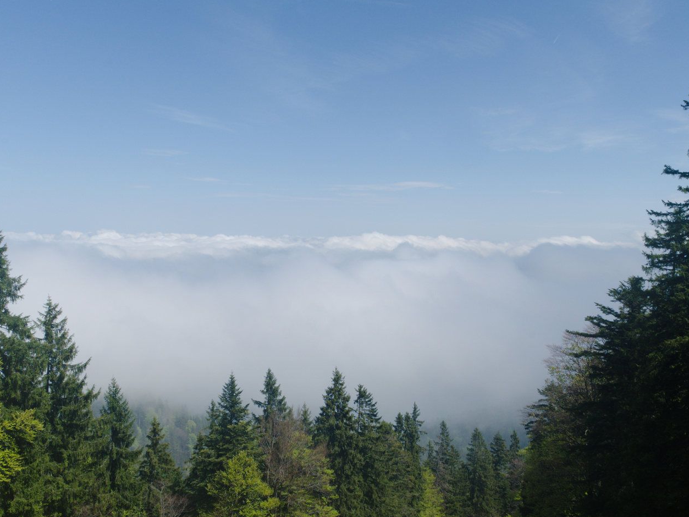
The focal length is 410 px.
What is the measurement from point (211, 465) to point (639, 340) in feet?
103

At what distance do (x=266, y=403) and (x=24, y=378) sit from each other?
28292mm

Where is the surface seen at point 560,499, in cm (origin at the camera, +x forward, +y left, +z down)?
(2632, -1378, 1535)

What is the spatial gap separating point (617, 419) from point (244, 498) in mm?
23011

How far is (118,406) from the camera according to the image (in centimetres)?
3700

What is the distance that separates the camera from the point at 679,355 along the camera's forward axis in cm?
1710

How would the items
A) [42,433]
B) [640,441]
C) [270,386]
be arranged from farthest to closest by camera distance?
[270,386]
[42,433]
[640,441]

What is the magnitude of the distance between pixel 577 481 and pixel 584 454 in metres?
2.21

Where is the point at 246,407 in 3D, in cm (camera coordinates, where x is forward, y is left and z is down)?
(3745, 888, 1339)

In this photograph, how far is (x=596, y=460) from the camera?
22.2 m

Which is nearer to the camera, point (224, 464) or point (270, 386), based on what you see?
point (224, 464)

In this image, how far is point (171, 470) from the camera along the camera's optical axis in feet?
130

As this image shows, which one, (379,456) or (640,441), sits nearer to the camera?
(640,441)

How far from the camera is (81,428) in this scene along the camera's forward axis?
27.8m

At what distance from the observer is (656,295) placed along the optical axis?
20570 millimetres

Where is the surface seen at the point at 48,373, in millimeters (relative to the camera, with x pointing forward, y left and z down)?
(27490, 19580, 7535)

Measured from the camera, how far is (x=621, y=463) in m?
19.1

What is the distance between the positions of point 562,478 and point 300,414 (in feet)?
68.1

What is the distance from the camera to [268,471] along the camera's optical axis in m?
28.0

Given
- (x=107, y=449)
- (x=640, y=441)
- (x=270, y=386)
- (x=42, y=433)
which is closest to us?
(x=640, y=441)

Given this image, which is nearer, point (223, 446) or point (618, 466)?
point (618, 466)

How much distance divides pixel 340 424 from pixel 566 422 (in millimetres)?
16774

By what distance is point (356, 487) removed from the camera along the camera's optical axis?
3212cm
